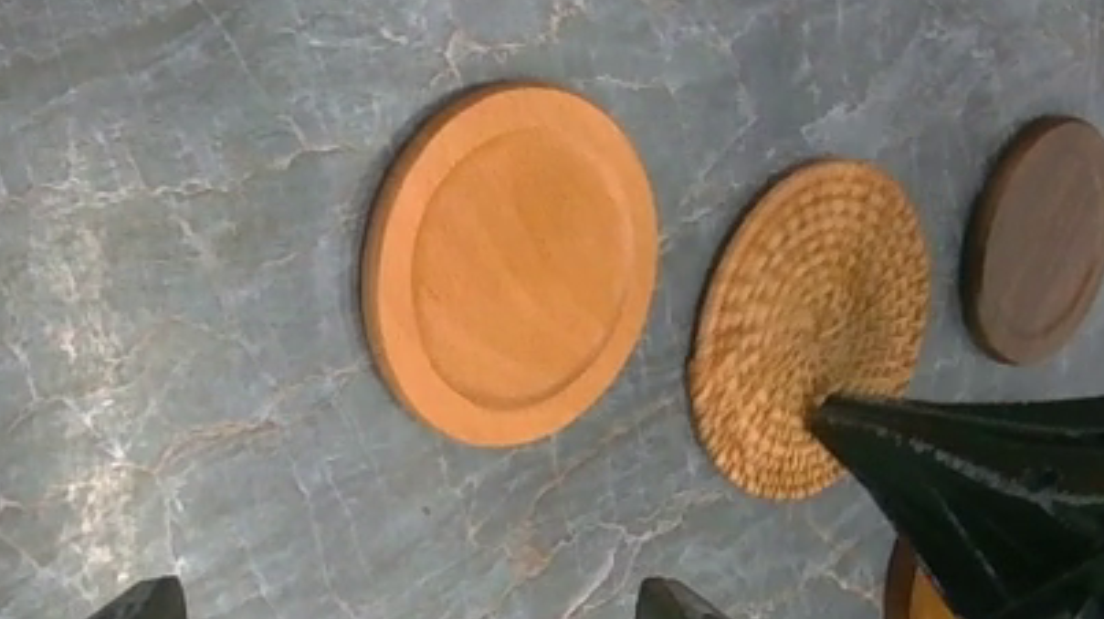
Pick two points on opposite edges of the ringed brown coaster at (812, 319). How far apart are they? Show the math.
Physical size: about 10.5 cm
Edge pixels: (756, 491), (865, 163)
Apparent size = sqrt((865 - 756)^2 + (491 - 163)^2) = 346 px
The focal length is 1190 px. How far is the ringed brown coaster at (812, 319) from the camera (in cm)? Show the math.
Distance = focal length * physical size / apparent size = 1190 * 10.5 / 346 = 36.1 cm
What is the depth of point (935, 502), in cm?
34.4
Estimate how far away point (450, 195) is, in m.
0.28
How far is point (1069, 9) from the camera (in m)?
0.41
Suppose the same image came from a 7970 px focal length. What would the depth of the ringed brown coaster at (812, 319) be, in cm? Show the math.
Distance = focal length * physical size / apparent size = 7970 * 10.5 / 346 = 241.9 cm
